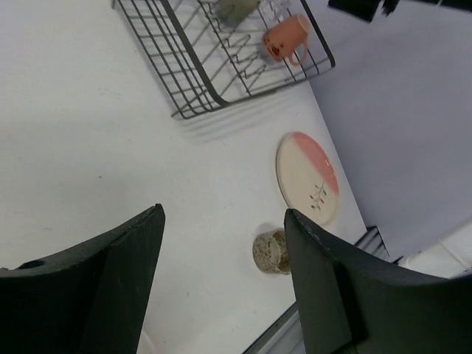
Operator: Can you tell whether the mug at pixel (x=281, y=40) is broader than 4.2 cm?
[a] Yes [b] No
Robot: [a]
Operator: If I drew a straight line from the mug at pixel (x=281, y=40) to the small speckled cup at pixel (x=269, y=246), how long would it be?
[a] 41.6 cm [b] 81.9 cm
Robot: [a]
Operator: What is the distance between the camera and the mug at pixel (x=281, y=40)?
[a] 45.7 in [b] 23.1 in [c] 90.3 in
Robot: [b]
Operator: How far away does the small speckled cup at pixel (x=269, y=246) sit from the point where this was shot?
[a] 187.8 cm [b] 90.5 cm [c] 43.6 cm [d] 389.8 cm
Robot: [c]
